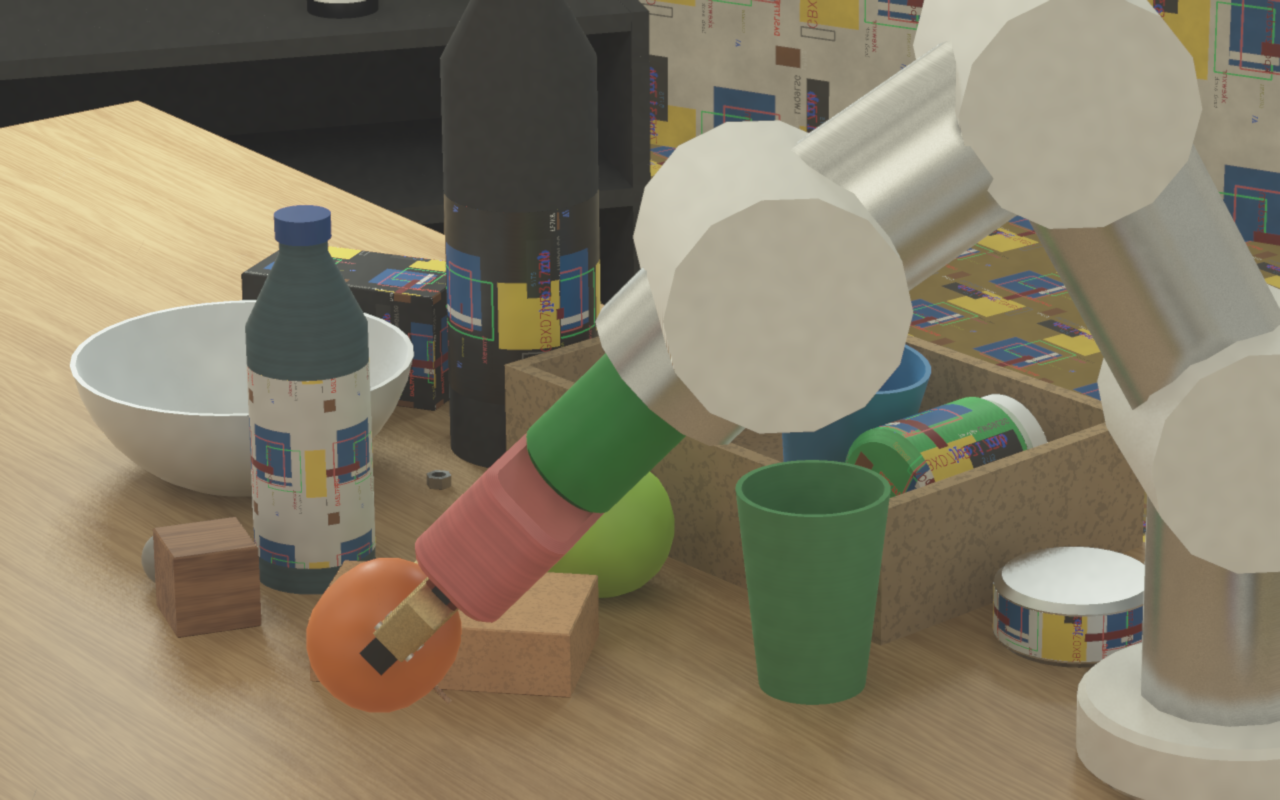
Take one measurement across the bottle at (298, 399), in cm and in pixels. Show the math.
Physical span ≈ 6.5 cm
Opposite edges: (248, 402), (370, 397)
Apparent span = √((370 - 248)² + (402 - 397)²) = 122 px
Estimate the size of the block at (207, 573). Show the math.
Physical span ≈ 6.0 cm
Opposite edges: (200, 522), (215, 632)
Apparent span = √((215 - 200)² + (632 - 522)²) = 111 px
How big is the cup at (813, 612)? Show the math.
Physical span ≈ 12.4 cm
Opposite edges: (813, 460), (813, 704)
Apparent span = 704 - 460 = 244 px
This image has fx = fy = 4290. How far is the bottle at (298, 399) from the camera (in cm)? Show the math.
Distance from the camera = focal length × physical span / apparent span = 4290 × 6.5 / 122 = 228.6 cm
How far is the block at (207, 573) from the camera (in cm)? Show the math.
Distance from the camera = focal length × physical span / apparent span = 4290 × 6.0 / 111 = 231.9 cm
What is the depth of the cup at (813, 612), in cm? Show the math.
Distance from the camera = focal length × physical span / apparent span = 4290 × 12.4 / 244 = 218.0 cm
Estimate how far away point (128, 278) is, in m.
2.781
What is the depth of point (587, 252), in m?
2.428
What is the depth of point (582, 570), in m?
2.242
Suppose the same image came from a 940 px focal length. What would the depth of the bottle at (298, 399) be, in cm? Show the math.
Distance from the camera = focal length × physical span / apparent span = 940 × 6.5 / 122 = 50.1 cm
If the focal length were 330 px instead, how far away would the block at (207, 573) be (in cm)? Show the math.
Distance from the camera = focal length × physical span / apparent span = 330 × 6.0 / 111 = 17.8 cm
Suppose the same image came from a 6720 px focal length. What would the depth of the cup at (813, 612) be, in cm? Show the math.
Distance from the camera = focal length × physical span / apparent span = 6720 × 12.4 / 244 = 341.5 cm
